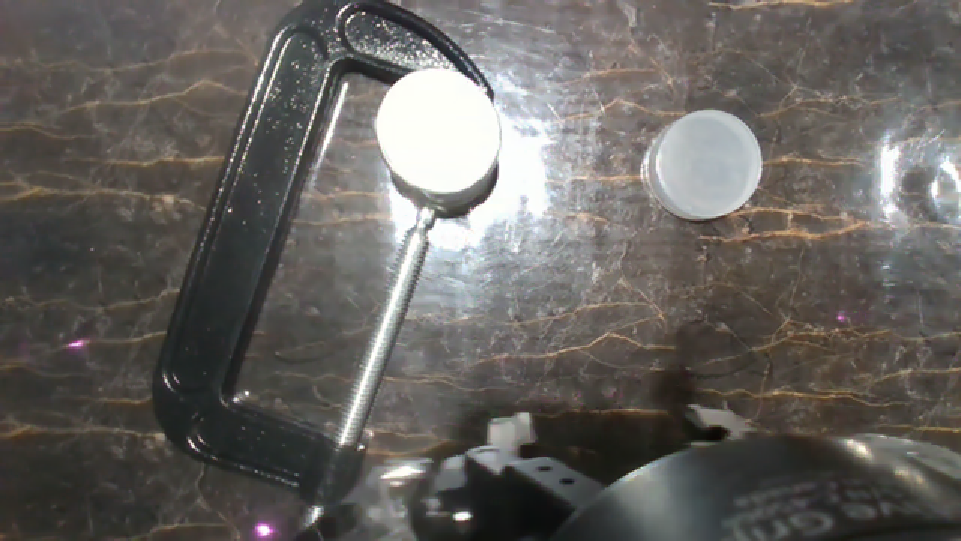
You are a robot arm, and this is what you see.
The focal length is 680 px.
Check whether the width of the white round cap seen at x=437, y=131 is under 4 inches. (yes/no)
Yes
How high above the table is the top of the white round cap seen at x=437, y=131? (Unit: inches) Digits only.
3.1
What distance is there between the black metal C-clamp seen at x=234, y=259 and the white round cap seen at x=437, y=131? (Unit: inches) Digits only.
6.0
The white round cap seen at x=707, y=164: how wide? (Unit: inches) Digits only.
2.7
